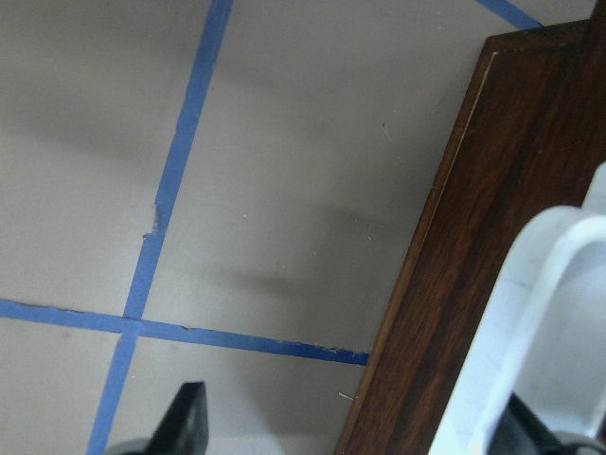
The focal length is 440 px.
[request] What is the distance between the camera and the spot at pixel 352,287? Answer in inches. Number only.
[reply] 11.4
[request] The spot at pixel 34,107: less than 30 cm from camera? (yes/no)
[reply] yes
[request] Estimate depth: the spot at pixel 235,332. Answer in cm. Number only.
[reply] 26.7
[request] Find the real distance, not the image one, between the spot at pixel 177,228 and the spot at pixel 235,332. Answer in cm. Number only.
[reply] 7.5
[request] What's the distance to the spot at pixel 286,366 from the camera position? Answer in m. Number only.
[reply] 0.287
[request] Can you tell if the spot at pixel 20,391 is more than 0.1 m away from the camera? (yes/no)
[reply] yes
